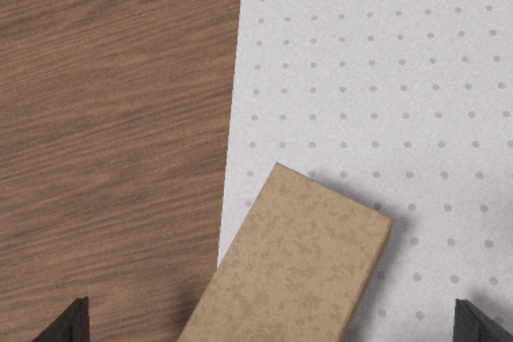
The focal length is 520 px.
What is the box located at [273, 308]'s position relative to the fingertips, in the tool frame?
right: 0.0 cm; up: 0.5 cm; forward: 0.0 cm
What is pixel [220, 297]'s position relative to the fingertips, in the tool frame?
left: 1.5 cm; up: 0.6 cm; forward: 0.5 cm
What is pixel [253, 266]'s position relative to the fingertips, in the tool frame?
left: 0.5 cm; up: 1.4 cm; forward: 0.8 cm
